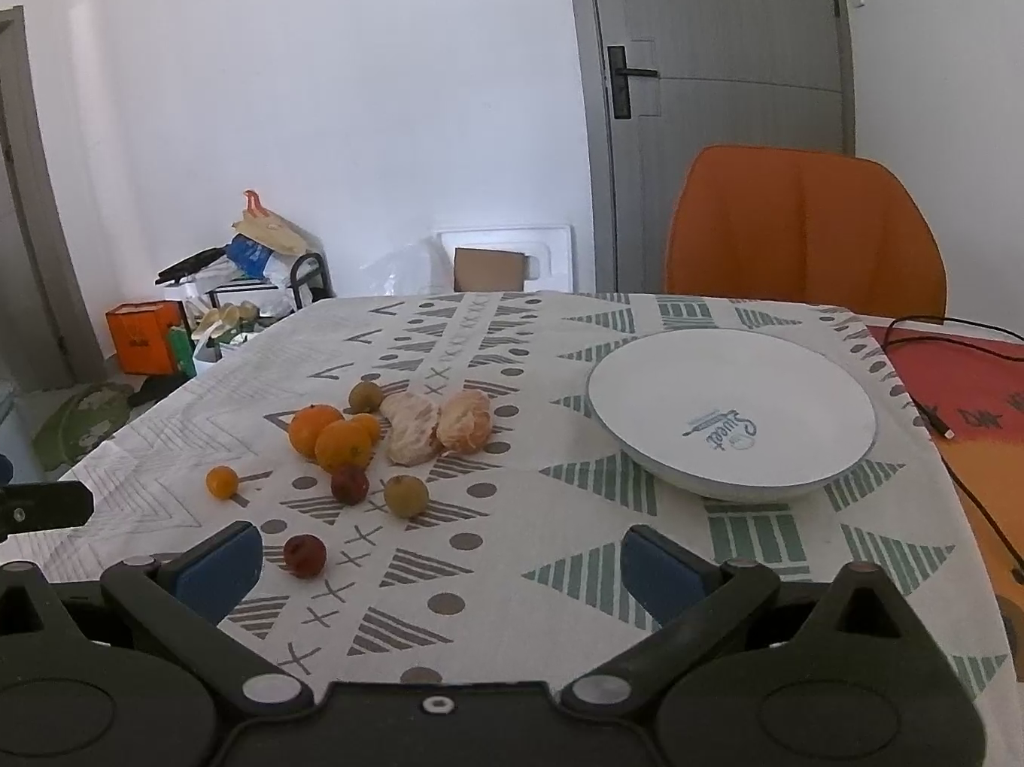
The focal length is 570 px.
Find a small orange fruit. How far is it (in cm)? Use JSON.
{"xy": [311, 420], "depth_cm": 39.7}
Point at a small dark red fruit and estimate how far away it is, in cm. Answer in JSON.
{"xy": [302, 549], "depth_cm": 29.6}
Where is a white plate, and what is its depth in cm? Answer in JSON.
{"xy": [745, 416], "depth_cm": 36.4}
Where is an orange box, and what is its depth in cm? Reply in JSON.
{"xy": [135, 325], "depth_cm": 235.7}
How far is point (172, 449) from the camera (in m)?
0.443
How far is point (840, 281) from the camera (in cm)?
69.3
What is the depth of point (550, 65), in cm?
149.9
